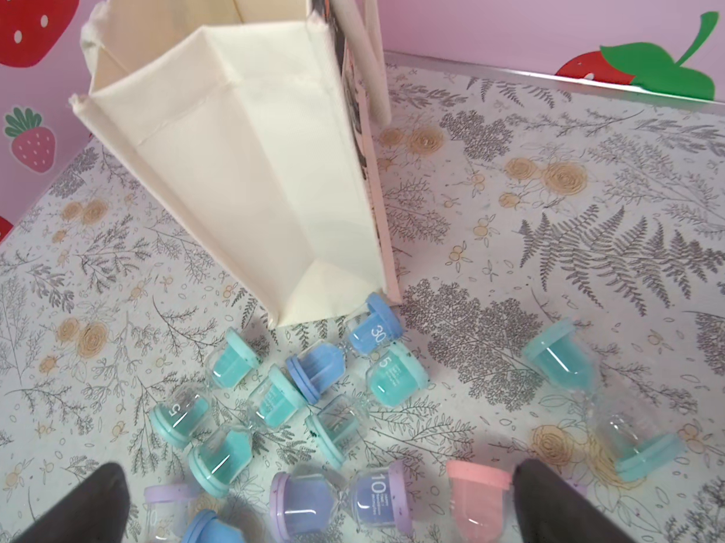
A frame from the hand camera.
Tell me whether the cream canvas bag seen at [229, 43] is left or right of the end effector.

left

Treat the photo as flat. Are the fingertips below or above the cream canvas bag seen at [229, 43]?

below

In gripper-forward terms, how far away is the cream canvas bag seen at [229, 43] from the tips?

13.6 centimeters

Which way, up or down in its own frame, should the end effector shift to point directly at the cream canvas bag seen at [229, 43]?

up

